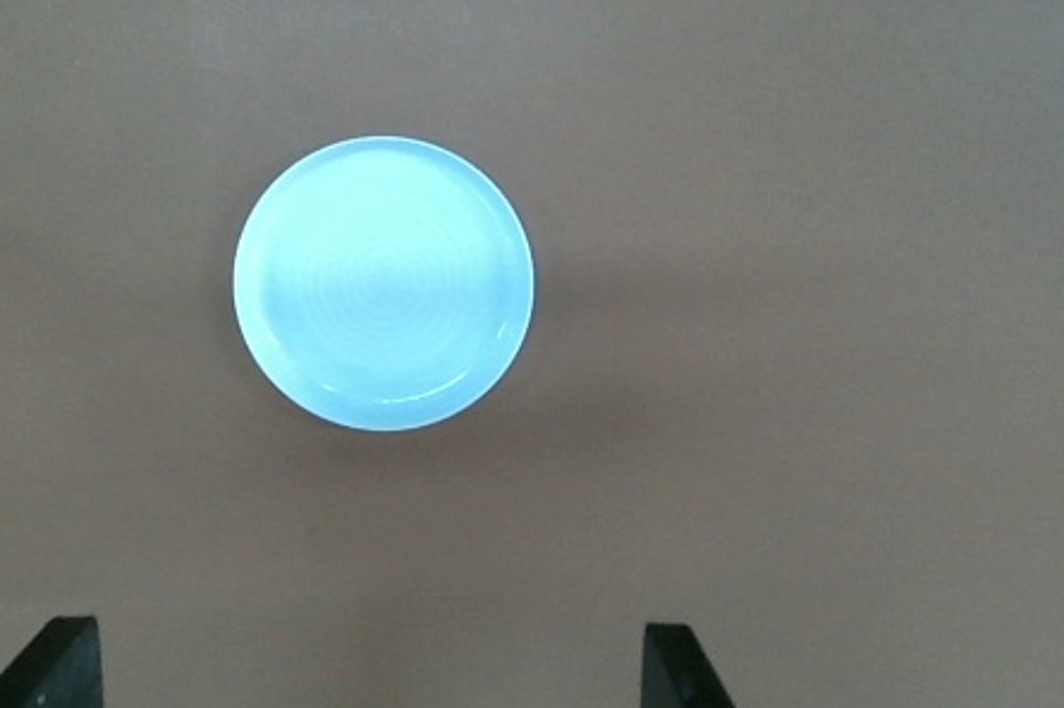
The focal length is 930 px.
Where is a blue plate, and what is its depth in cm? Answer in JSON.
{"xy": [386, 288], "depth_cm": 58.5}
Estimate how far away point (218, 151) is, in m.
0.57
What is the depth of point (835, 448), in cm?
61.9
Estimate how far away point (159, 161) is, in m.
0.57
